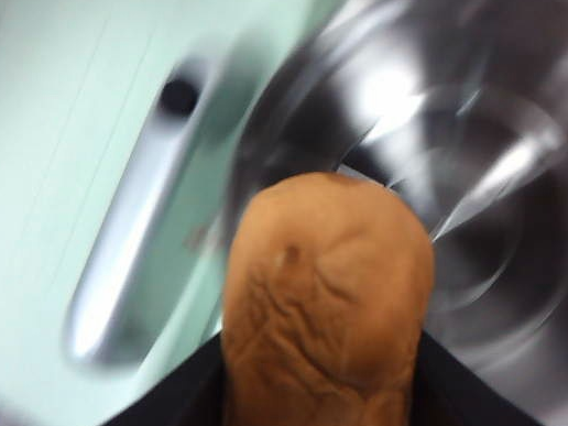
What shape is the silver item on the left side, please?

It is a long, narrow bar with rounded ends.

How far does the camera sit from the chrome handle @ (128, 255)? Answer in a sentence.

The camera is 201 mm from the chrome handle @ (128, 255).

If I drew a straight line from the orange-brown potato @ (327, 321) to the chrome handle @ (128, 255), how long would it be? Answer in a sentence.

It comes to 132 mm.

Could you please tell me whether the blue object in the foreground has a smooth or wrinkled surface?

The object in the foreground is actually orange-brown, and its surface is partly wrinkled.

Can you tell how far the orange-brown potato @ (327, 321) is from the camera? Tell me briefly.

88 mm.

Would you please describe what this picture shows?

A blurry close-up shows an orange-brown, wrinkled, rounded object in front of a shiny round metal vessel, with a silver bar on a pale green surface to the left.

